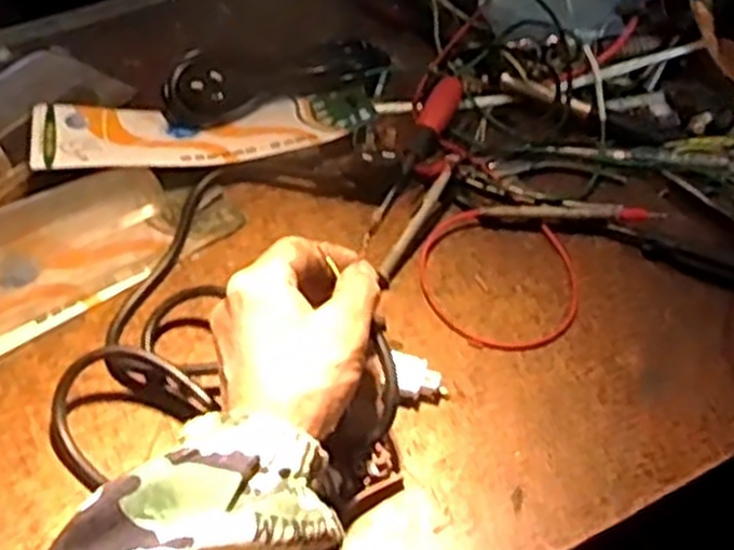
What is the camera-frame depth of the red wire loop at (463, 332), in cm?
56.4
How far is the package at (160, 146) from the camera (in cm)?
64.4
